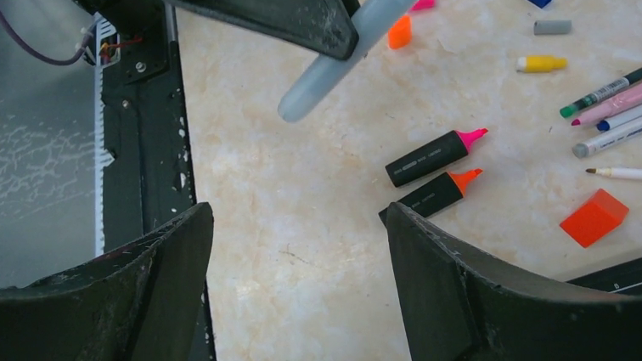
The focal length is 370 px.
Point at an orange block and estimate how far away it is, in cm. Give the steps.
Location: (599, 217)
Opposite edges: (573, 238), (617, 200)
Apparent size = √((617 − 573)² + (238 − 200)²) = 58 px
Actual size ≈ 4.6 cm
Depth = focal length × actual size ÷ apparent size = 370 × 4.6 ÷ 58 = 29.3 cm
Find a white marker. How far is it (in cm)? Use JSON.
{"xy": [628, 131], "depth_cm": 30.6}
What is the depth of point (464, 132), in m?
0.35
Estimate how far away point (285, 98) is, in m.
0.17
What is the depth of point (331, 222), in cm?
36.1
